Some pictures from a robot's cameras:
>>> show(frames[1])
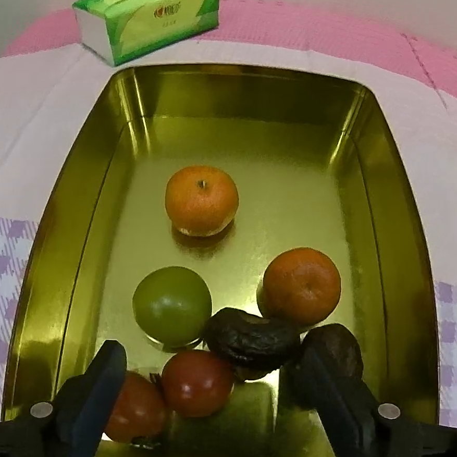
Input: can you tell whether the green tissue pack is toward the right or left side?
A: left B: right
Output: A
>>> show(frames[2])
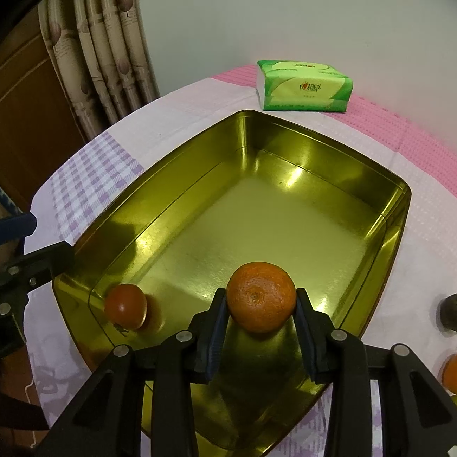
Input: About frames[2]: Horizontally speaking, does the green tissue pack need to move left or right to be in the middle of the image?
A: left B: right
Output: A
